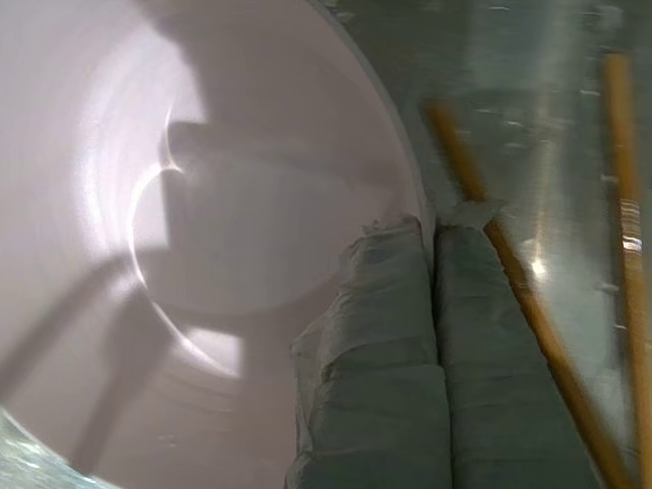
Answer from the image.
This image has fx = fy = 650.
The surface at 570,142 sits 23 cm from the camera.
The surface at 565,229 lies at a distance from the surface at 623,278 of about 3 cm.
The camera's distance to the surface at 518,140 comes out to 23 cm.
Along the camera's viewing axis, the surface at 565,229 is 24 cm out.
